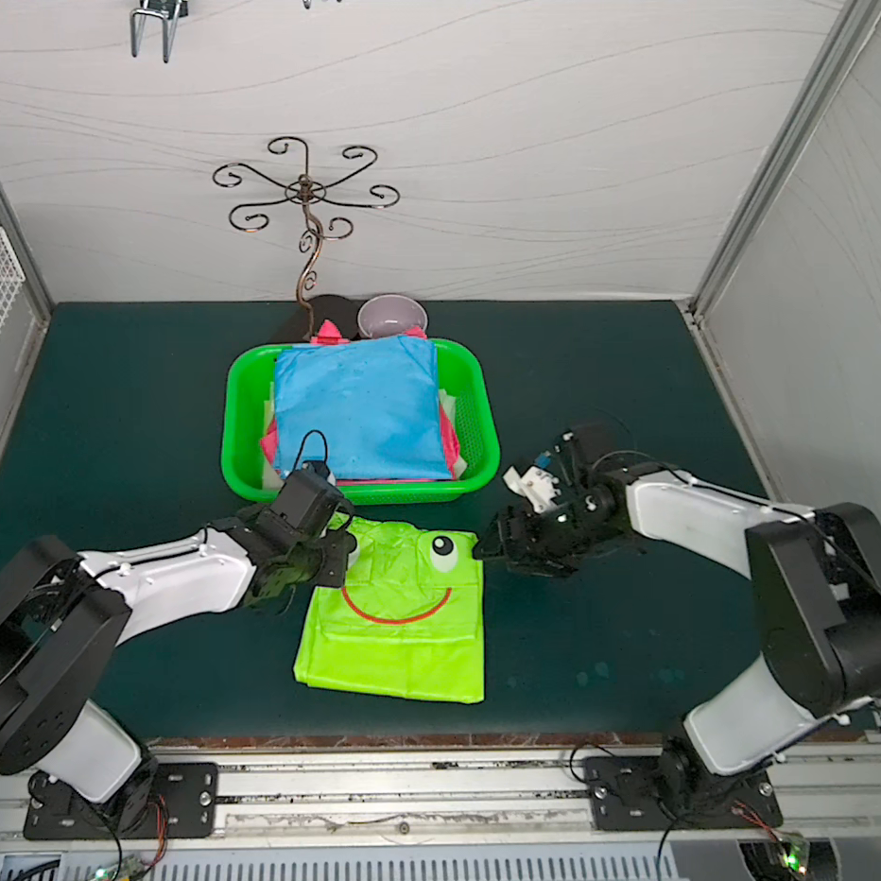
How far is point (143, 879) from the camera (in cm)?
71.0
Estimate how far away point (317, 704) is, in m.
0.822
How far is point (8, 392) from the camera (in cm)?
115.7
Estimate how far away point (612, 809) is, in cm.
74.4
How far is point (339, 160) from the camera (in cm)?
97.5
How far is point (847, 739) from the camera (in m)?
0.797
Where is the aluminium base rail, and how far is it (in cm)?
(265, 792), 76.7 cm
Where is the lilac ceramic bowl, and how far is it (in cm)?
(378, 316), 115.3 cm
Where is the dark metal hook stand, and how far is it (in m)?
(307, 193), 0.933 m
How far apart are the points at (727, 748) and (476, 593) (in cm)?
32.0
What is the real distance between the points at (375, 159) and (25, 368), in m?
0.702
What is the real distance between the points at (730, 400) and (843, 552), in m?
0.694
